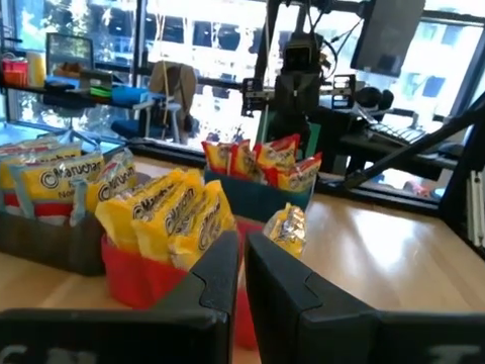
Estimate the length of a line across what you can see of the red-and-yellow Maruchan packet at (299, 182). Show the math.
Actual span ≈ 4.2 cm
Edge pixels: (294, 166), (302, 191)
Span in the image = √((302 - 294)² + (191 - 166)²) = 26 px
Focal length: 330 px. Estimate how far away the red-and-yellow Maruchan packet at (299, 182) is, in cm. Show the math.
Depth = focal length · actual span / span in the image = 330 · 4.2 / 26 = 53.3 cm
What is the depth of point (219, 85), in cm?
318.0
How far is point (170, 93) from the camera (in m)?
2.821
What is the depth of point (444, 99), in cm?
297.0
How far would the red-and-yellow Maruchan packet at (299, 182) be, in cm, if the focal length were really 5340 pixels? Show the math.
Depth = focal length · actual span / span in the image = 5340 · 4.2 / 26 = 862.6 cm
